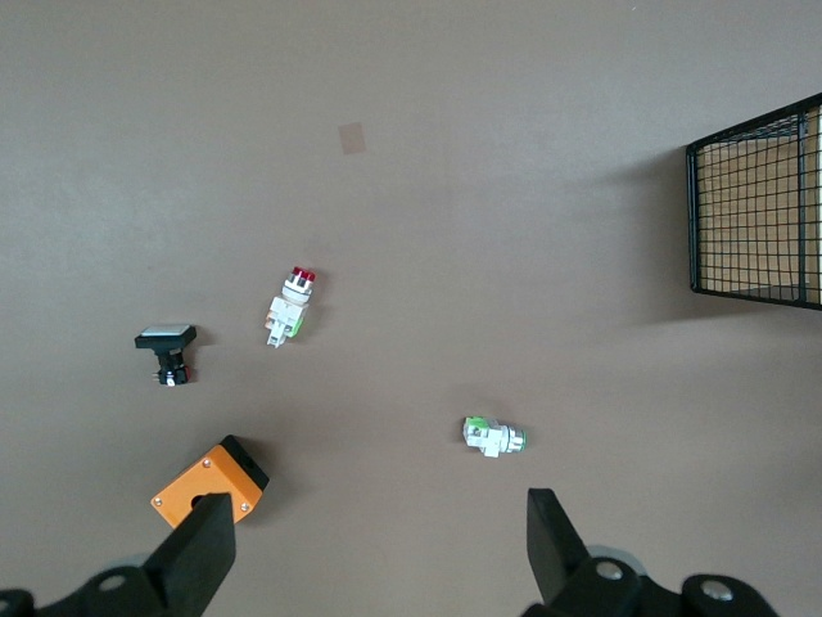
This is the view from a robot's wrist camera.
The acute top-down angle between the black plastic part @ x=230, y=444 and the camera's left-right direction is 50°.
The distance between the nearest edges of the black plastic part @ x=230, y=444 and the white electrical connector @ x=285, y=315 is 12 cm.
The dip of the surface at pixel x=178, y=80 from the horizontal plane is 0°.
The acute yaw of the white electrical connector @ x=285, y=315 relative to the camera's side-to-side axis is 71°.
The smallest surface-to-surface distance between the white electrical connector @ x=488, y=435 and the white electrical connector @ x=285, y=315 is 20 cm.
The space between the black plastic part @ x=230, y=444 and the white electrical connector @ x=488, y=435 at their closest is 22 cm.
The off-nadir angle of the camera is 8°.
